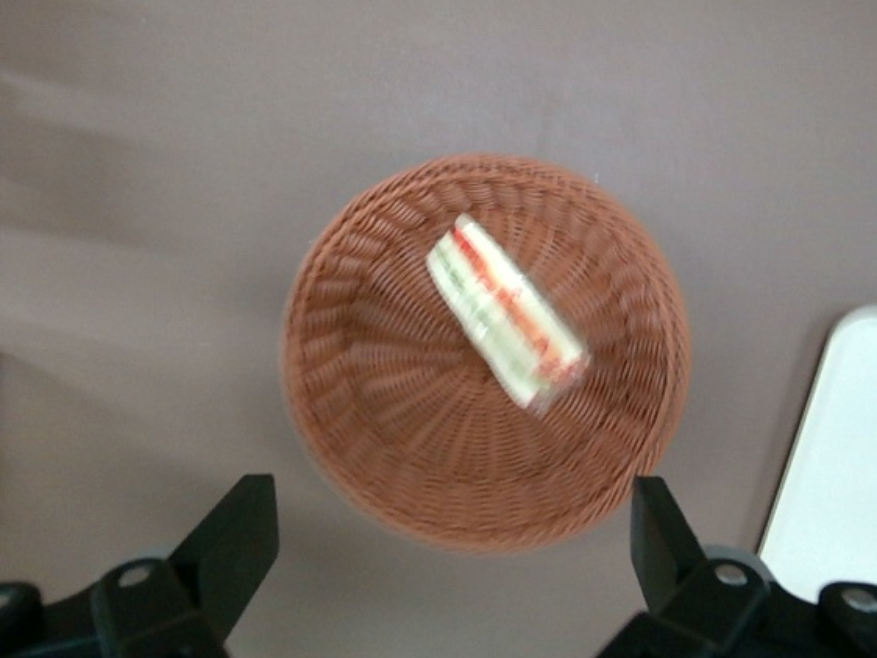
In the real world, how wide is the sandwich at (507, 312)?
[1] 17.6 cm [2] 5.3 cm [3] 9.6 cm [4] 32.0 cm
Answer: [2] 5.3 cm
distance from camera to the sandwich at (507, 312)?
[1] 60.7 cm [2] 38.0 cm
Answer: [2] 38.0 cm
